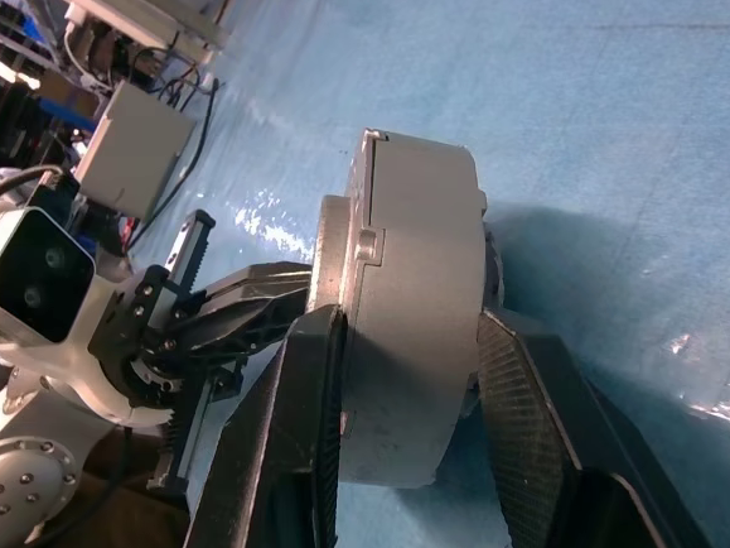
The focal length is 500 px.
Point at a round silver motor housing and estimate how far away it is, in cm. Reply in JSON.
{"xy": [400, 251], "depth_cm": 9.6}
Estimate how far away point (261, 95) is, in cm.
52.0
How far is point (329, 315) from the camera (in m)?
0.088
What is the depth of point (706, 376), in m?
0.105
